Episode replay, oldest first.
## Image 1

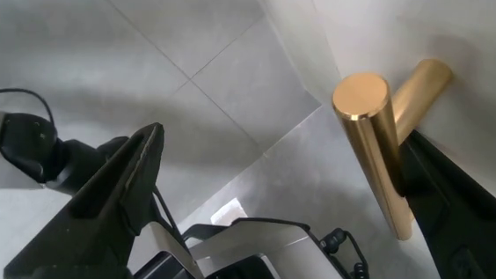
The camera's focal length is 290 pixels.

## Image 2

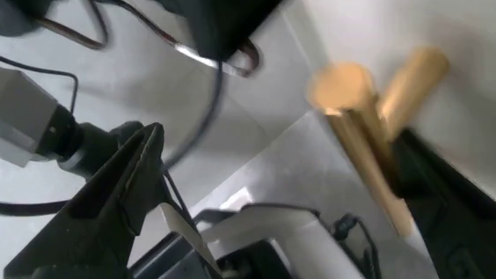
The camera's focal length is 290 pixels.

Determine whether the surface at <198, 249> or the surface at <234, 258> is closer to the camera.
surface at <198, 249>
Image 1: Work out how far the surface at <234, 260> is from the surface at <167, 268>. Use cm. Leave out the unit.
25.2
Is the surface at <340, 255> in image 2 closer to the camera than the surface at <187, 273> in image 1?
No.
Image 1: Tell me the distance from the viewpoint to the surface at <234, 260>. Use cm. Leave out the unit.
65.5
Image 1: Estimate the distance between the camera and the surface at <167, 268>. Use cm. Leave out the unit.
43.4
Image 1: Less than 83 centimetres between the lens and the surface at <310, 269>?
Yes.
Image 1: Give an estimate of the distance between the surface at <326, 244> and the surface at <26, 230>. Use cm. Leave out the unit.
82.2
